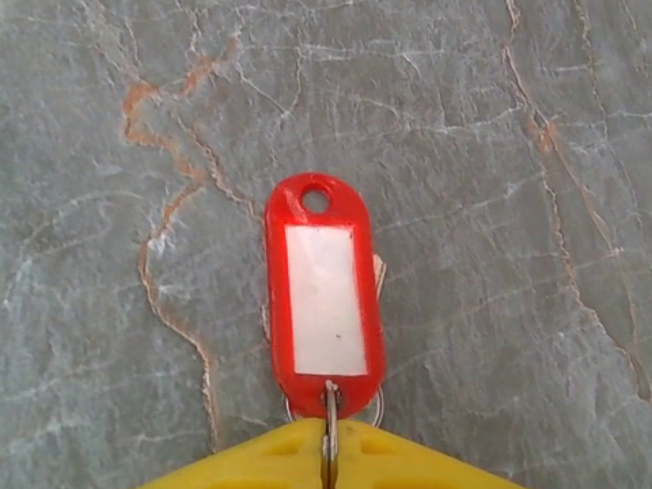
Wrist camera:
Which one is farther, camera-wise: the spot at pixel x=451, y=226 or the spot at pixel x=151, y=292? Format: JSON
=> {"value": "spot at pixel x=451, y=226"}
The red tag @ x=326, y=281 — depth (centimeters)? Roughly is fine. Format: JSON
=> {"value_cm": 10}
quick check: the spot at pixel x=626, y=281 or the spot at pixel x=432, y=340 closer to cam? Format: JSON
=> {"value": "spot at pixel x=432, y=340"}
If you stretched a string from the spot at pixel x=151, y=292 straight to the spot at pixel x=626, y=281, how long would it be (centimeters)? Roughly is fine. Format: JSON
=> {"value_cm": 11}
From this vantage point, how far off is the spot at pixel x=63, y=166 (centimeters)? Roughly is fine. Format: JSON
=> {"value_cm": 10}
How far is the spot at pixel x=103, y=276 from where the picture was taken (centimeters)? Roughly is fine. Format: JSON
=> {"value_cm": 9}
